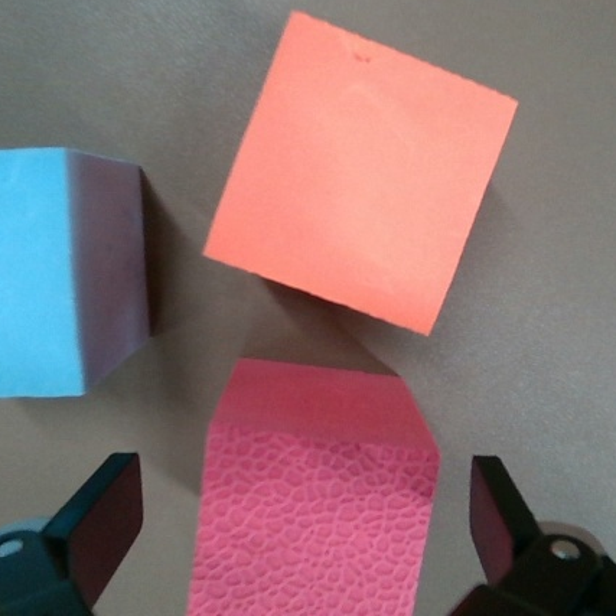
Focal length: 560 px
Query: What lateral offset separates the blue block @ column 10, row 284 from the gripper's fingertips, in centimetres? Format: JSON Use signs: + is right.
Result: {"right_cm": -6.9}
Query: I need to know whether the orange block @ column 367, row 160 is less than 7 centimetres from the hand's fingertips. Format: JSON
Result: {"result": false}
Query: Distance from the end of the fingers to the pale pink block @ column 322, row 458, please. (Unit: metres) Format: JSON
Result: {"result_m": 0.029}
